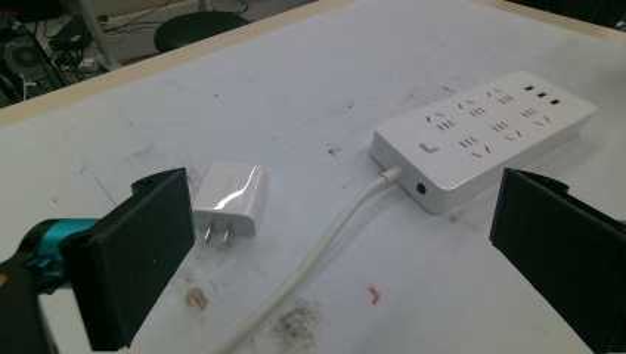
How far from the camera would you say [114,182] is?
26.9 centimetres

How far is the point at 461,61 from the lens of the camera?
16.82 inches

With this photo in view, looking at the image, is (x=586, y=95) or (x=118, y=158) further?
(x=586, y=95)

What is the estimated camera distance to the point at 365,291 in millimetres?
209

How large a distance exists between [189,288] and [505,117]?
0.984 ft

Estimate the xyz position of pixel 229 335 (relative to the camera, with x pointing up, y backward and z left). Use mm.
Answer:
(-93, -187, 49)

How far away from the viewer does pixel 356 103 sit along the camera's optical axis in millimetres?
354

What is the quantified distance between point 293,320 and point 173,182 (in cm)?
14.2

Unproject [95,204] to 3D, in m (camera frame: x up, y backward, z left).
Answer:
(-0.022, -0.252, 0.173)

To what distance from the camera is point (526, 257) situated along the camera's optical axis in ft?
0.27

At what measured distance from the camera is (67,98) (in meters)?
0.36

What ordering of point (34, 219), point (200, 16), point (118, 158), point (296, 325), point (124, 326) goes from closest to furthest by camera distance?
point (124, 326)
point (296, 325)
point (34, 219)
point (118, 158)
point (200, 16)

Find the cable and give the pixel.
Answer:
[318,250]

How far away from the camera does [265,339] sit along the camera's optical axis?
18.7cm

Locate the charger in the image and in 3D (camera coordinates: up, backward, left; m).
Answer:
(232,198), at (-0.015, -0.225, 0.057)

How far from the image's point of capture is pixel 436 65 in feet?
1.37

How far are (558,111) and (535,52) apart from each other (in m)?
0.21

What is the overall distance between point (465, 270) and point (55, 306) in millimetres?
267

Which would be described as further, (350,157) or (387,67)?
(387,67)
